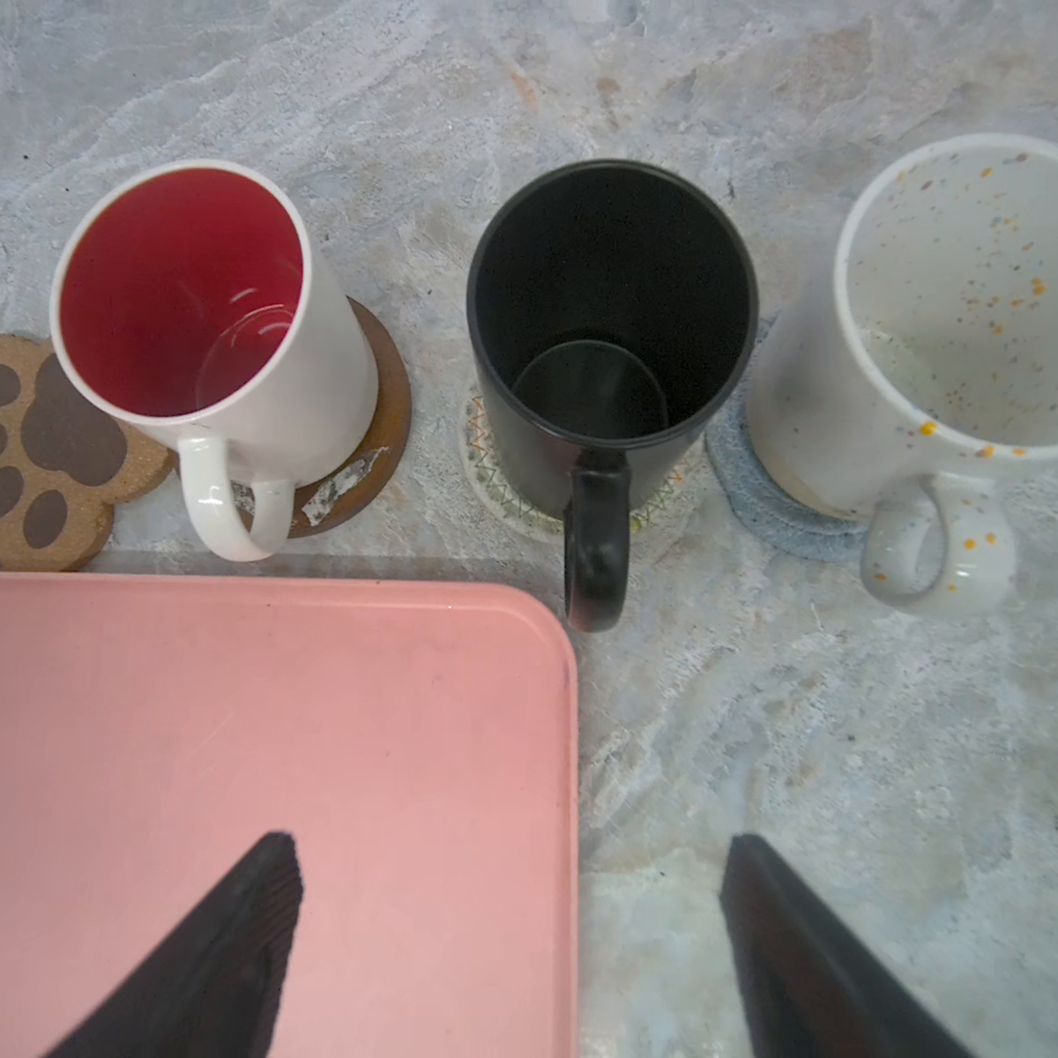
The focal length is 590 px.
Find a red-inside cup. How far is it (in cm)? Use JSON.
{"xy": [182, 270], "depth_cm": 22.9}
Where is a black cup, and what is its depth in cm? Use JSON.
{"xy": [611, 280], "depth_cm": 22.2}
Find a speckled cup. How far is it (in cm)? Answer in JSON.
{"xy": [975, 343], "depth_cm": 22.4}
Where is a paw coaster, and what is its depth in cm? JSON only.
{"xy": [23, 468], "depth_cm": 28.0}
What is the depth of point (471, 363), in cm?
28.2
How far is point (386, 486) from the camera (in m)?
0.27
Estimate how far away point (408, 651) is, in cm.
25.5
